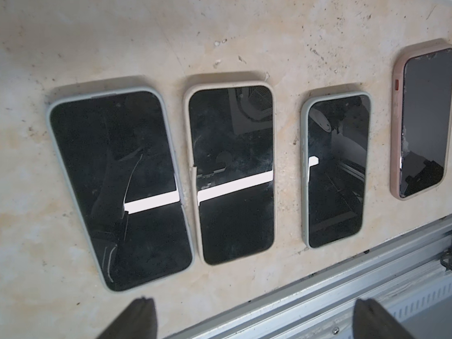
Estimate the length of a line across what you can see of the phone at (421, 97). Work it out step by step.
Actual size ≈ 15.6 cm
Edges: (413, 194), (426, 42)
Size in pixels = sqrt((426 - 413)^2 + (194 - 42)^2) = 153 px
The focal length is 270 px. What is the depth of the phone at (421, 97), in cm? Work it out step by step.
Depth = focal length * actual size / size in pixels = 270 * 15.6 / 153 = 27.5 cm
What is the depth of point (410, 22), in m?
0.26
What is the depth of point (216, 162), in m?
0.22
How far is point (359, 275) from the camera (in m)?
0.33
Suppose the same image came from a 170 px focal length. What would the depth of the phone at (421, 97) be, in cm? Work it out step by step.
Depth = focal length * actual size / size in pixels = 170 * 15.6 / 153 = 17.3 cm
